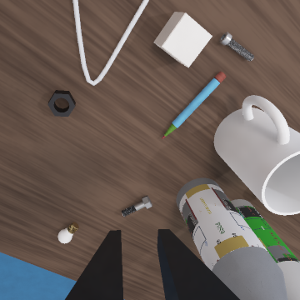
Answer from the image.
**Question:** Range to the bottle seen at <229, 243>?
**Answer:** The bottle seen at <229, 243> sits about 29.6 cm away.

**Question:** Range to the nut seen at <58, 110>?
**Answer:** The nut seen at <58, 110> sits about 29.9 cm away.

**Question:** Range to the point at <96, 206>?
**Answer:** The point at <96, 206> sits about 38.2 cm away.

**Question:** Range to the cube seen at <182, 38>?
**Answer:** The cube seen at <182, 38> sits about 26.7 cm away.

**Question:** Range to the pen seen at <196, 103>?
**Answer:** The pen seen at <196, 103> sits about 33.1 cm away.

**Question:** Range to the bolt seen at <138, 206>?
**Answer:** The bolt seen at <138, 206> sits about 38.2 cm away.

